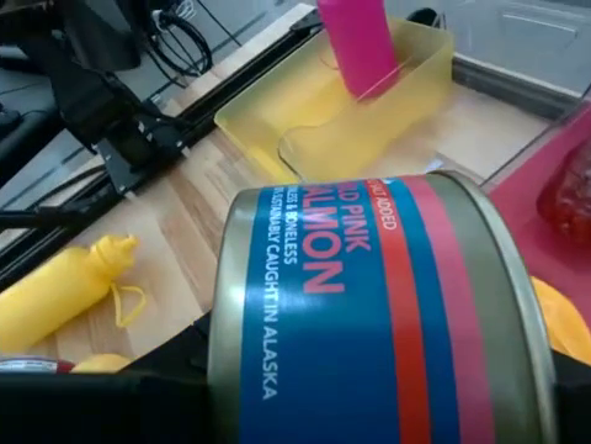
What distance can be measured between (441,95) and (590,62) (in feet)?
0.492

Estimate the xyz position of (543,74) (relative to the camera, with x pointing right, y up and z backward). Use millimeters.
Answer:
(255, 151, -406)

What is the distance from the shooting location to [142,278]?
499mm

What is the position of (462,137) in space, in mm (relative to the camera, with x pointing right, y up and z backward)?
(182, 92, -433)

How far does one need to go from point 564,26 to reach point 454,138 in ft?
0.444

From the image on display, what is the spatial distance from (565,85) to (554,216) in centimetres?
17.2

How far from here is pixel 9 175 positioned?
799mm

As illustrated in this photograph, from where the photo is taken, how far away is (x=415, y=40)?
0.481 m

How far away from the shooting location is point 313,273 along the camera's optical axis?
2.30 inches

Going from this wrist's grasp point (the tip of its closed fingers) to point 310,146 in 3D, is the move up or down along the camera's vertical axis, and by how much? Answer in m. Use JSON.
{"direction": "up", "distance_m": 0.098}

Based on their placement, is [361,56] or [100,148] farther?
[100,148]

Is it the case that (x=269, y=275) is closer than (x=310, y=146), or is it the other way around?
(x=269, y=275)

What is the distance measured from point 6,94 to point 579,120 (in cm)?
108.9

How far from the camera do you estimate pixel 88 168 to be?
0.707 m

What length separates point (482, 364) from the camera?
5.0cm

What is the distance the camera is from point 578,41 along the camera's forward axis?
35.2 centimetres

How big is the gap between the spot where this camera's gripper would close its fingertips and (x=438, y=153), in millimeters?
367

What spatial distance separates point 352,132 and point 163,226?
0.931ft

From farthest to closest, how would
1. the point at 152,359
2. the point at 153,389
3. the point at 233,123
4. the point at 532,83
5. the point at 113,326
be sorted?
the point at 233,123 > the point at 113,326 > the point at 532,83 > the point at 152,359 > the point at 153,389

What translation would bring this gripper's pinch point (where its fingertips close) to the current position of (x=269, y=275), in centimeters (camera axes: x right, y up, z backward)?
(-1.5, 1.1, 5.0)

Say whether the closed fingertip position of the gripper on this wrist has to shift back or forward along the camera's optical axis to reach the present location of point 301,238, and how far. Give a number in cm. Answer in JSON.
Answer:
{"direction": "back", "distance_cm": 4.5}

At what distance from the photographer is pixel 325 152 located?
0.428 m

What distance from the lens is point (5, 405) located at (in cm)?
3.5

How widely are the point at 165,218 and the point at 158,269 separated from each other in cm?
8.4

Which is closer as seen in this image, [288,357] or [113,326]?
[288,357]

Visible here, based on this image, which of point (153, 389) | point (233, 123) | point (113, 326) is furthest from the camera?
point (233, 123)

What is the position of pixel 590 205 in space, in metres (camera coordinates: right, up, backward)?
(0.208, 0.012, -0.278)
